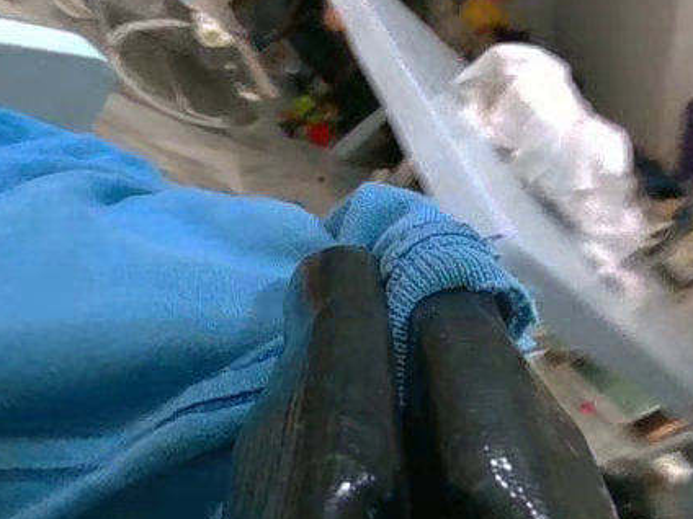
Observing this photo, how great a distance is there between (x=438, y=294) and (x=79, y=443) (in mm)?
56

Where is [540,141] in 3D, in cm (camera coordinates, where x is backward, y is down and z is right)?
(-74.5, -13.3, 21.8)

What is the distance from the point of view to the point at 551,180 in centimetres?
73.9

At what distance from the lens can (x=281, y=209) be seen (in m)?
0.141

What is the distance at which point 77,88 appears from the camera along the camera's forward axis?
0.426 meters

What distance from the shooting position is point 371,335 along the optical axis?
0.070 metres

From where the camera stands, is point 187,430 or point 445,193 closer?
point 187,430

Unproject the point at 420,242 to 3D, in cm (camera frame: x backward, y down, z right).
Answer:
(-8.6, -0.2, 1.0)

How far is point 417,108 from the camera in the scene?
710 millimetres

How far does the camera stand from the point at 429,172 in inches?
26.13

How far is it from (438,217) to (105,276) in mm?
56

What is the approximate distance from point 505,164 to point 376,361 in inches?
28.68

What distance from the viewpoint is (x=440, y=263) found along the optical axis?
82mm

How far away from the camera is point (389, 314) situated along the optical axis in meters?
0.078

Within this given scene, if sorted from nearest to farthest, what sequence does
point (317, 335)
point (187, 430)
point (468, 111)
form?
1. point (317, 335)
2. point (187, 430)
3. point (468, 111)

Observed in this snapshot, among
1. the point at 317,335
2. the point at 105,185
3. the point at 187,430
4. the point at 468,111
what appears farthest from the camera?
the point at 468,111

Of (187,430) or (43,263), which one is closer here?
(187,430)

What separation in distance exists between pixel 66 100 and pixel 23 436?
0.379 m

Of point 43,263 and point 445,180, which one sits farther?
point 445,180

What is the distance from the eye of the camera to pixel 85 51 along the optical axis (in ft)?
1.386

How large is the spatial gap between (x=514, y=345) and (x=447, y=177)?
0.575 meters

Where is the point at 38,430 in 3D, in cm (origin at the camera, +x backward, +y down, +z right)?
(-9.4, 2.4, -4.3)

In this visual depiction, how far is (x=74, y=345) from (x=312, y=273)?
0.130 feet
